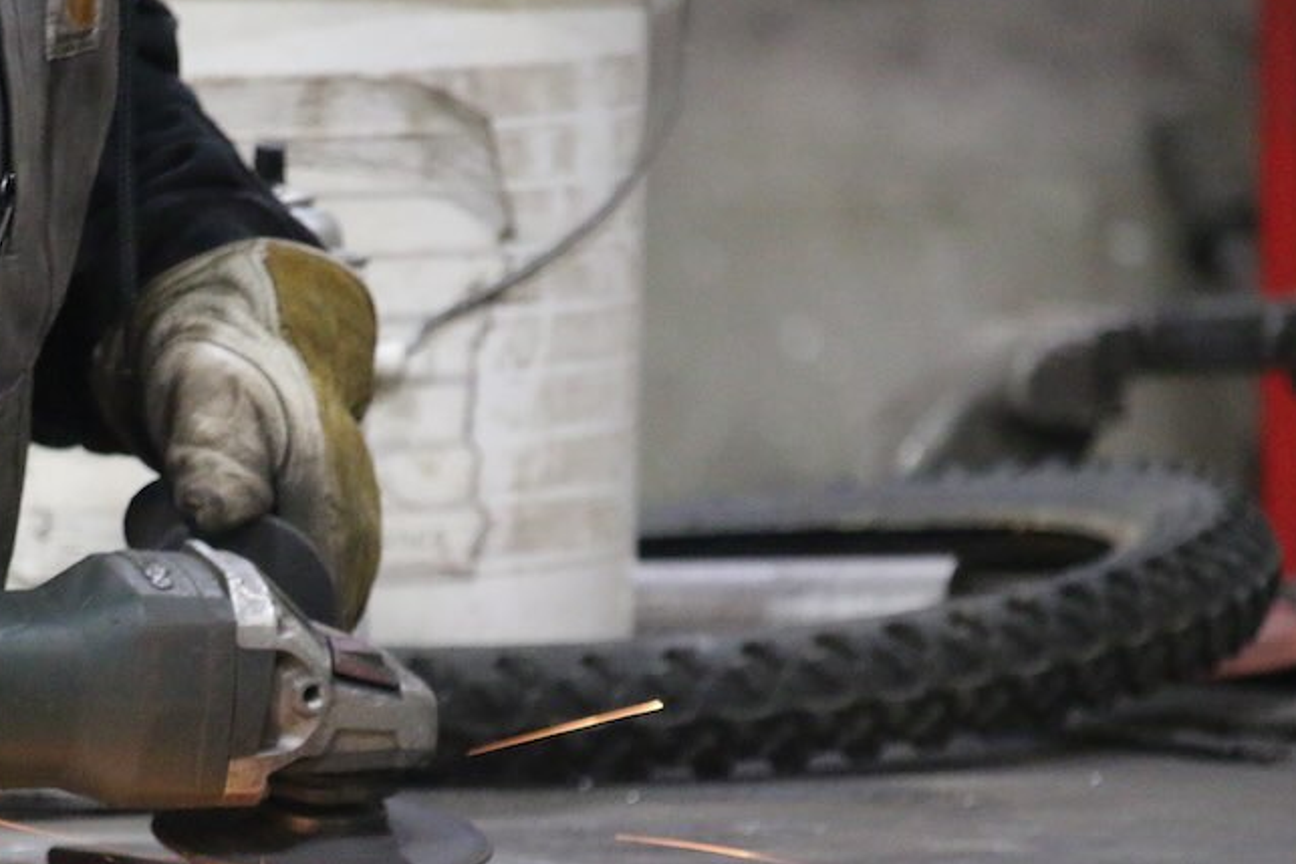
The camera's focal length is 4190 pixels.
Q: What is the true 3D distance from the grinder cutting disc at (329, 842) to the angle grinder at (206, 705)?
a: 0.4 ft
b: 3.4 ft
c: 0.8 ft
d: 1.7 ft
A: a: 0.4 ft
